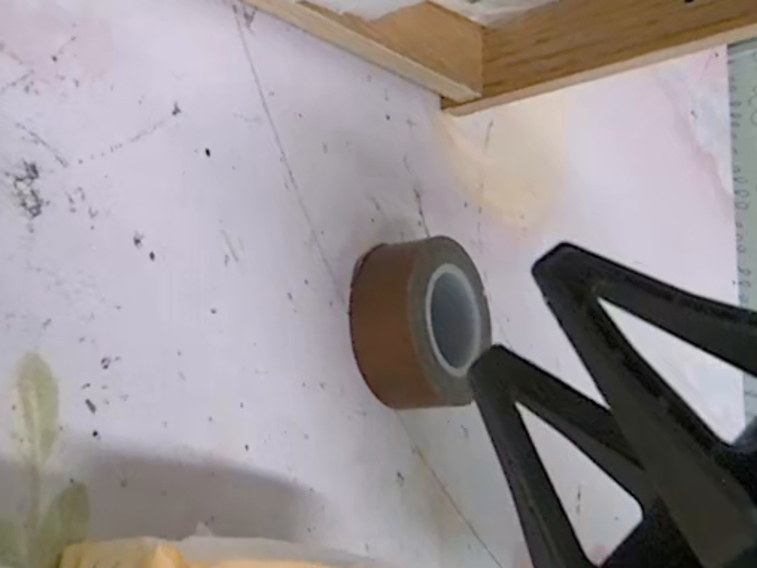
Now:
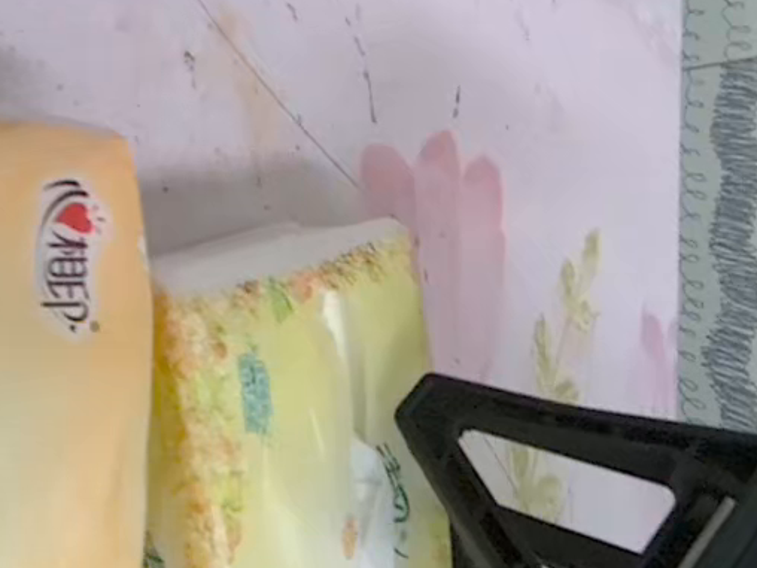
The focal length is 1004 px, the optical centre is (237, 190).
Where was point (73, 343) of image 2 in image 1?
out of view
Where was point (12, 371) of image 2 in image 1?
out of view
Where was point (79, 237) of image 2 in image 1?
out of view
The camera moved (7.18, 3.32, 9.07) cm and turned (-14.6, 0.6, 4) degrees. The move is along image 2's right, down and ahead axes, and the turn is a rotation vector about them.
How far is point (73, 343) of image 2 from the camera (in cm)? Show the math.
In image 1: out of view, so can't triangulate
Depth ≈ 19.0 cm
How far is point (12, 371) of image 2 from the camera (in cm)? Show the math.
In image 1: out of view, so can't triangulate
Depth ≈ 18.0 cm
